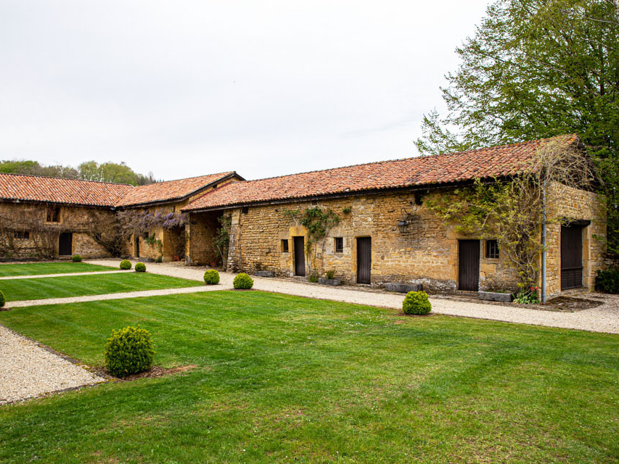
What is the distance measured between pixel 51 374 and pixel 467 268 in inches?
447

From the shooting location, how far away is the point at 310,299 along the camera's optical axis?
11.8 m

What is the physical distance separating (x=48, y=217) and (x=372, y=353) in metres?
27.1

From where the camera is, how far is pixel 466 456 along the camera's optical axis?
3.39 metres

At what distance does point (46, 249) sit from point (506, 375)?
28.6 meters

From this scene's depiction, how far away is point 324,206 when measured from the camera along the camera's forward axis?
16.2 meters

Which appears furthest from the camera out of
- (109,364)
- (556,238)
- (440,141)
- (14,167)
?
(14,167)

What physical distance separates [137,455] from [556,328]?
8.28 meters

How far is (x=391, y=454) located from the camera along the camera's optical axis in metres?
3.38

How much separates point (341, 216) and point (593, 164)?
9019mm

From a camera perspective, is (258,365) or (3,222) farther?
(3,222)

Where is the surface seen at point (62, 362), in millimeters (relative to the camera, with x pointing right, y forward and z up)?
(-3683, 5983, -1949)

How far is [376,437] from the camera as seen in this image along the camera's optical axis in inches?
144

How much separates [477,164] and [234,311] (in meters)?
9.01

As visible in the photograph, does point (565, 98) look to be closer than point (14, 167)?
Yes

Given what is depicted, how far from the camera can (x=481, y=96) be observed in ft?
67.5

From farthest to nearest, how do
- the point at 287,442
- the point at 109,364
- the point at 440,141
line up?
the point at 440,141 → the point at 109,364 → the point at 287,442

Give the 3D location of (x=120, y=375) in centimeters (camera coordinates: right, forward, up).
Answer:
(-253, 539, -192)

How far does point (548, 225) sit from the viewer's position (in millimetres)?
11692

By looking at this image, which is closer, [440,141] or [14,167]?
[440,141]

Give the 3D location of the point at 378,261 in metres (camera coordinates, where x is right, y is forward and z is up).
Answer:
(2.51, 14.62, -1.07)

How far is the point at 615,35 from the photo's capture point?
16.8 m

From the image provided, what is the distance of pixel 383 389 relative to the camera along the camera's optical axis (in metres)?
4.81
